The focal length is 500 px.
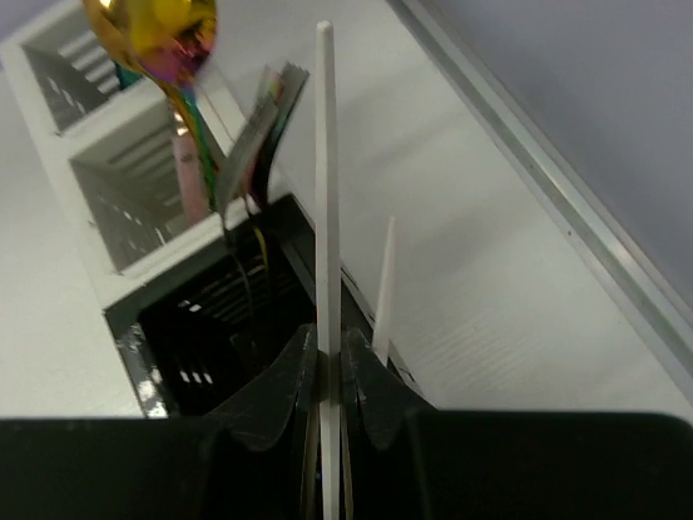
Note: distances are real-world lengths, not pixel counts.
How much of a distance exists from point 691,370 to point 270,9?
1.346 feet

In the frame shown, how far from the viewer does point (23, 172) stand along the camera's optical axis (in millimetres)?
423

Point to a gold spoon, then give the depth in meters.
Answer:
(152, 6), 0.201 meters

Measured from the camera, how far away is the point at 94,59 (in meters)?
0.313

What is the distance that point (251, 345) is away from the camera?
1.049ft

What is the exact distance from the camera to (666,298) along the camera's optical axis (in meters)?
0.323

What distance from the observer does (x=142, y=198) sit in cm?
31.1

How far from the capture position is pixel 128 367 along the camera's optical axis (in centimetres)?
21.8

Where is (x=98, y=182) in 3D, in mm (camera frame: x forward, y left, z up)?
(270, 139, 43)

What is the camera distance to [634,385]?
0.982ft

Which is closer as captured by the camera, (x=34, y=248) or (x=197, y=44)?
(x=197, y=44)

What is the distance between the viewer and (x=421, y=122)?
0.369 m

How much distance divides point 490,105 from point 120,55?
26.7cm

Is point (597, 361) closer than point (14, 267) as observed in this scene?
Yes

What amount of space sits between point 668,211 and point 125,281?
319 mm

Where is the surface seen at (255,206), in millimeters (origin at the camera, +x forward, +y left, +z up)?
(225, 42, 25)

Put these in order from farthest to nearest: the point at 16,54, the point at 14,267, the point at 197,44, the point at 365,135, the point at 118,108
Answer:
the point at 14,267, the point at 365,135, the point at 16,54, the point at 118,108, the point at 197,44

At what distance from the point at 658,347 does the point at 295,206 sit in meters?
0.245
